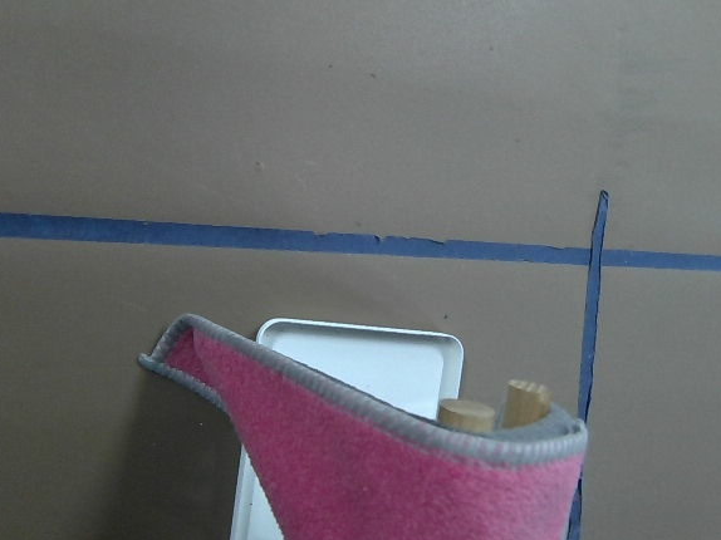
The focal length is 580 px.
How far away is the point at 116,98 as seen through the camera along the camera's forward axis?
0.25m

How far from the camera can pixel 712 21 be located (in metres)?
0.35

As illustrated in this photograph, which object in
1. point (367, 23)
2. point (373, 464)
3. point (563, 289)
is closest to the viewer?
point (373, 464)

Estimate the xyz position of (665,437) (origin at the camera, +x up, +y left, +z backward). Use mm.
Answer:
(-106, -193, -363)

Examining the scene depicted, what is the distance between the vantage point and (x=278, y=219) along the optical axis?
0.27 metres

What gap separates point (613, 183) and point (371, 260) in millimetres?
156

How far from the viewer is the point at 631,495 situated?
0.36 metres

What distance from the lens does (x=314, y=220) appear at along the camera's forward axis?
0.917ft

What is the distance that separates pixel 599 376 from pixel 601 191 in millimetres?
108

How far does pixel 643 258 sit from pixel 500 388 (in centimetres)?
12.1

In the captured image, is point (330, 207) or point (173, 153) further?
point (330, 207)

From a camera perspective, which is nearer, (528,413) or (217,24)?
(528,413)

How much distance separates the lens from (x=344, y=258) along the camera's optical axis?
0.28 m

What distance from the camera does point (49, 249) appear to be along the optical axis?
0.24m

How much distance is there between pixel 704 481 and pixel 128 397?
360mm

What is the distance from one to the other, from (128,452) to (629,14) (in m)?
0.35

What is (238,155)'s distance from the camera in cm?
26.6

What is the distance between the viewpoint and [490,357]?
0.32 m

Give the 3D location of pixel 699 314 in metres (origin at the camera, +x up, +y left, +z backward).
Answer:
(-0.028, -0.215, -0.366)

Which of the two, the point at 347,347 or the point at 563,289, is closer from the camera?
the point at 347,347

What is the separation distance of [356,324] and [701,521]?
283mm

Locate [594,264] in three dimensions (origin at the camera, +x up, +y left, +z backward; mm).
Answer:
(3, -136, -336)

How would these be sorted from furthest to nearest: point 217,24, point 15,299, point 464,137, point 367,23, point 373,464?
point 464,137 > point 367,23 > point 217,24 > point 15,299 > point 373,464
